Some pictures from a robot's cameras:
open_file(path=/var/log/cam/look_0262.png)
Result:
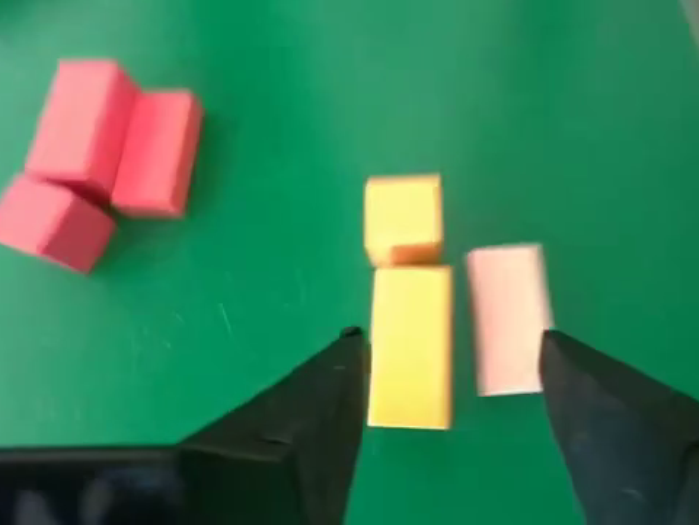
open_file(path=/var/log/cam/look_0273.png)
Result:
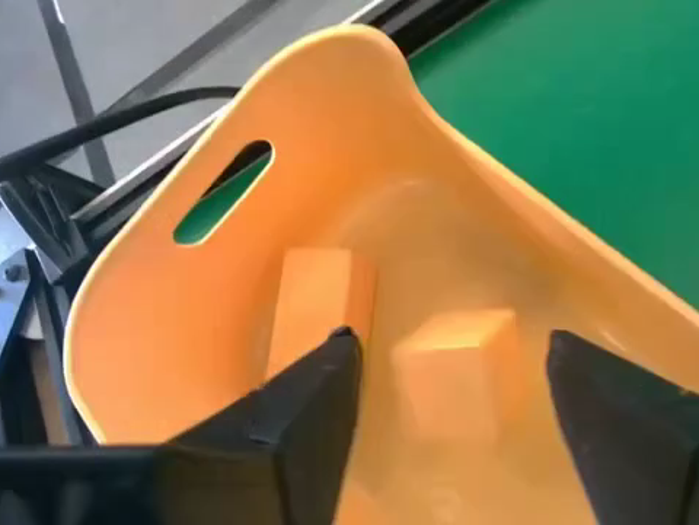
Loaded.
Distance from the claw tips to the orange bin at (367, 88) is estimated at 9 centimetres.
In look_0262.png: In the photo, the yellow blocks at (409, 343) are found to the left of the gripper.
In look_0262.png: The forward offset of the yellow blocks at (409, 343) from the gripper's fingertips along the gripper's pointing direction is 6 centimetres.
